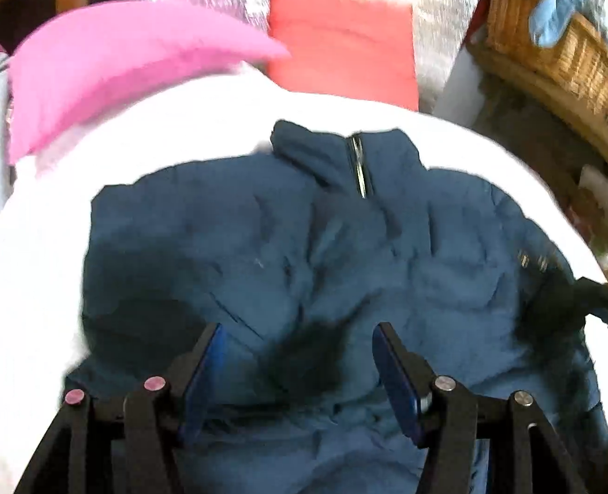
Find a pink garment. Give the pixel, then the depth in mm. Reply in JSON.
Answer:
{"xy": [111, 59], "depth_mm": 201}

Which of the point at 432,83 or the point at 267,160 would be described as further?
the point at 432,83

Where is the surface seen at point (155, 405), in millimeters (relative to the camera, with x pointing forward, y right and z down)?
(61, -40, 42)

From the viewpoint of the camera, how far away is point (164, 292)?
0.16 meters

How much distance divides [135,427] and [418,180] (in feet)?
1.02

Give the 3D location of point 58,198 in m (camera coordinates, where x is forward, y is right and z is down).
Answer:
(0.241, -0.286, -0.060)

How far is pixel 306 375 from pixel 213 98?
35.1cm

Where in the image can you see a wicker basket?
(563, 51)

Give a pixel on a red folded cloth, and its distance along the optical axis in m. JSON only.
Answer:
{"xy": [343, 42], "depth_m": 0.522}

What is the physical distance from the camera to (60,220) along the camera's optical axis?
222 millimetres

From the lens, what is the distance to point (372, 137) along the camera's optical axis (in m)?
0.28

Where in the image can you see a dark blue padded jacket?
(320, 261)

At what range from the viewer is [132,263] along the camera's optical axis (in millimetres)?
168

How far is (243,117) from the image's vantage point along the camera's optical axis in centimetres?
35.2

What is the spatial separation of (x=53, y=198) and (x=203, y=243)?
24.3cm

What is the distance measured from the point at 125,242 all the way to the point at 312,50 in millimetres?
553

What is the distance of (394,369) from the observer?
0.278 feet

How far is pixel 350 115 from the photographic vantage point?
46.2 cm

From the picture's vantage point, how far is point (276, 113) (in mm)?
397

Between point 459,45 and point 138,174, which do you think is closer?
point 138,174

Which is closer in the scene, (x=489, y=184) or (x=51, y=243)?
(x=51, y=243)
